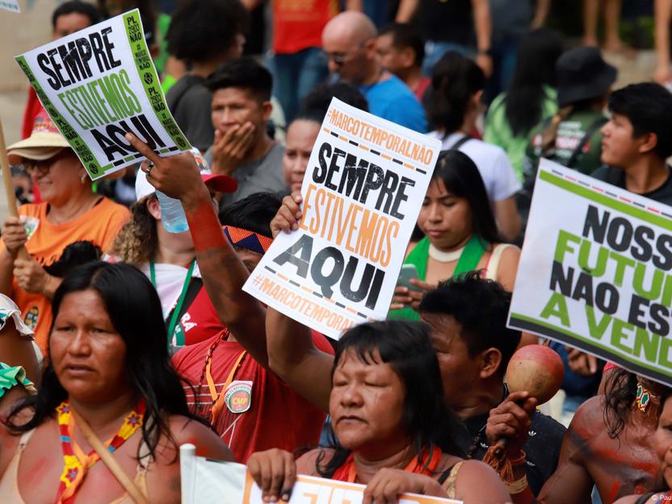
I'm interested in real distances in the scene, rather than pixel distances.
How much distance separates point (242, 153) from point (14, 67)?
1385cm

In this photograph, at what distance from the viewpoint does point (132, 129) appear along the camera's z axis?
29.7 feet

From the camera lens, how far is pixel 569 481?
8.65 metres

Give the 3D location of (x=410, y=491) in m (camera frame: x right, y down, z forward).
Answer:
(0.19, 0.60, 6.69)

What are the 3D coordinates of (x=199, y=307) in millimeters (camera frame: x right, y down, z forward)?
(-535, 216, 10510)

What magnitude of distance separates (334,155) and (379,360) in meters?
1.60

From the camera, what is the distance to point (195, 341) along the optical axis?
10392 millimetres

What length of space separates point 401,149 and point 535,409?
132 cm

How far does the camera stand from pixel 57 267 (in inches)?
500

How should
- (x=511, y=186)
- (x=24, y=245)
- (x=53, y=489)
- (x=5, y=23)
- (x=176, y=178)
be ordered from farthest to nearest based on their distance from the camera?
(x=5, y=23)
(x=511, y=186)
(x=24, y=245)
(x=176, y=178)
(x=53, y=489)

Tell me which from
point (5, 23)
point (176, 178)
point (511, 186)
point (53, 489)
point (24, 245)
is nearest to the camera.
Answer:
point (53, 489)

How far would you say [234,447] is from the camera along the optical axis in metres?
9.30

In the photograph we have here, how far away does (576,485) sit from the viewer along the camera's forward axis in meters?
8.62

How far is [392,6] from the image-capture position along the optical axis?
85.5 feet

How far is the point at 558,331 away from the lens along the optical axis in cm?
725

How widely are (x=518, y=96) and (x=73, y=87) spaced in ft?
30.6

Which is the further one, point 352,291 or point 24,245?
point 24,245

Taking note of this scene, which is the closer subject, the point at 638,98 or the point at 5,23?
the point at 638,98

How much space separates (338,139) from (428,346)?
58.3 inches

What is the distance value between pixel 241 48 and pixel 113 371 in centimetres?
939

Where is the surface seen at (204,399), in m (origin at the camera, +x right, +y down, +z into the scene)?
(-0.46, 0.52, 9.42)

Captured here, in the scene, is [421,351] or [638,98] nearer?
[421,351]

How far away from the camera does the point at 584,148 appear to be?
16136 mm
